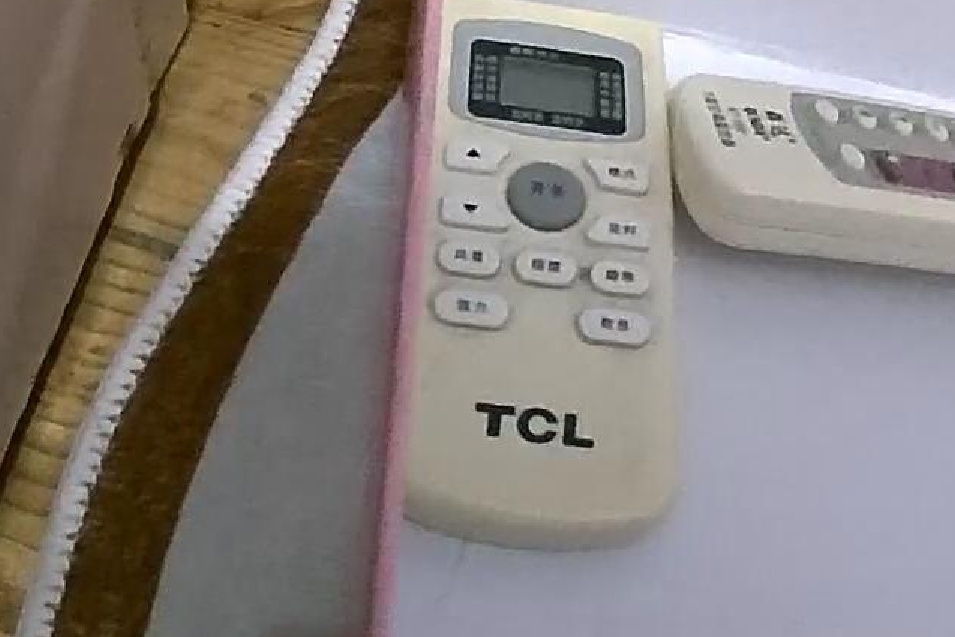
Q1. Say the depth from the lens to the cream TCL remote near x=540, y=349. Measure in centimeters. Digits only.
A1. 20.4

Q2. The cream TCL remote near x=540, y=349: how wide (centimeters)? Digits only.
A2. 5.0

